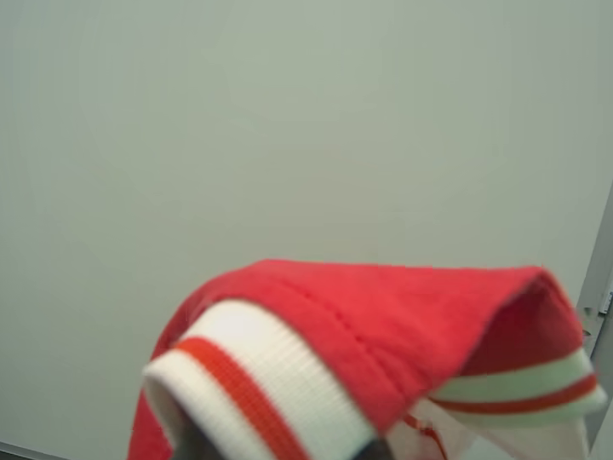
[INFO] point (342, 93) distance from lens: 544 mm
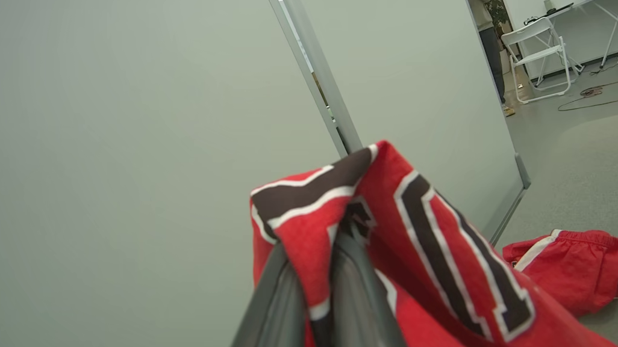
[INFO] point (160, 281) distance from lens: 466 mm
